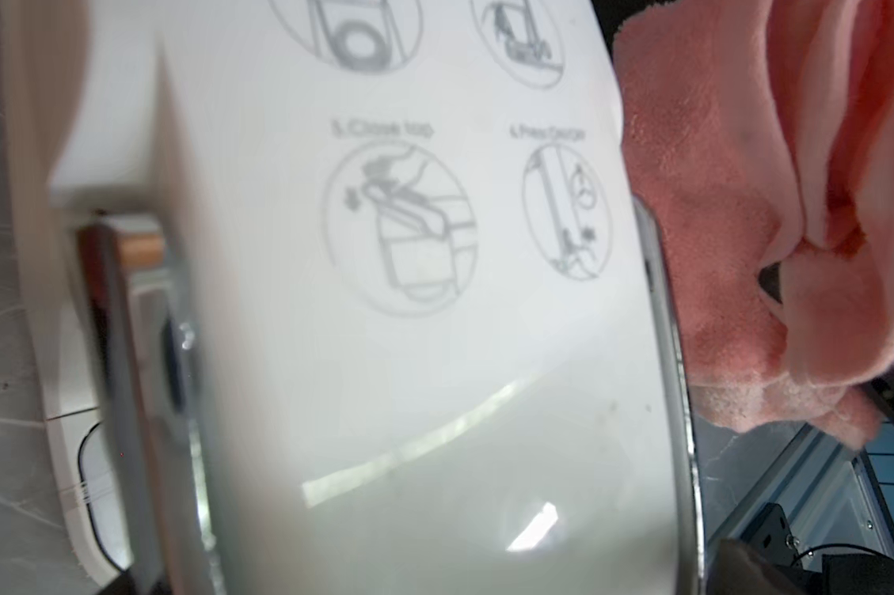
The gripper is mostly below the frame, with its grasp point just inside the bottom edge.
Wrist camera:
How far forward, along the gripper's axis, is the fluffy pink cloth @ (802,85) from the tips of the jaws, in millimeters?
It's 76 millimeters.
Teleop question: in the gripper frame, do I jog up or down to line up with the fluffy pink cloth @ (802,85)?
Move the gripper up.
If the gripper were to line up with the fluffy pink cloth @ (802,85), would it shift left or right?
It's right for the fluffy pink cloth @ (802,85).
